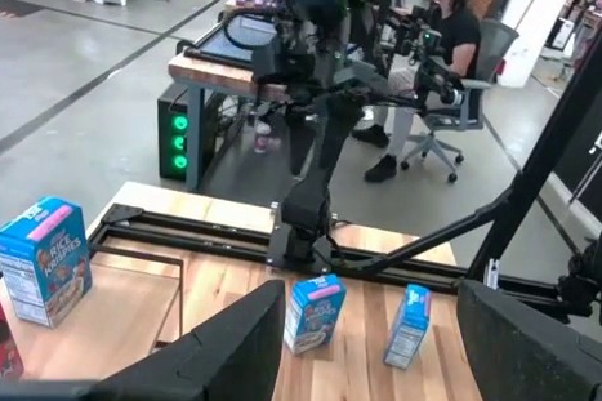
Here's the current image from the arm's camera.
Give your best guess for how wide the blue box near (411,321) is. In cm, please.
The blue box near (411,321): about 5.1 cm.
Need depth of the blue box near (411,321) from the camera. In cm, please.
Around 63.8 cm.
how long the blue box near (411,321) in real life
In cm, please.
Estimated 13.9 cm.
